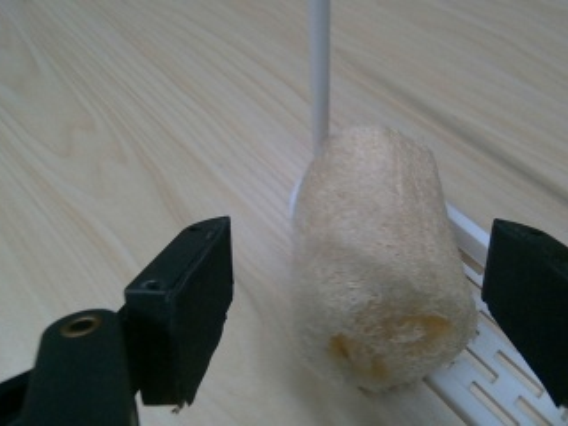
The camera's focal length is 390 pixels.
Is the breadth of the beige loofah sponge smaller than 1 inch? Answer yes or no.
No
Please estimate the real-world length of the beige loofah sponge, taking its longest visible dimension. [inches]
3.7 inches
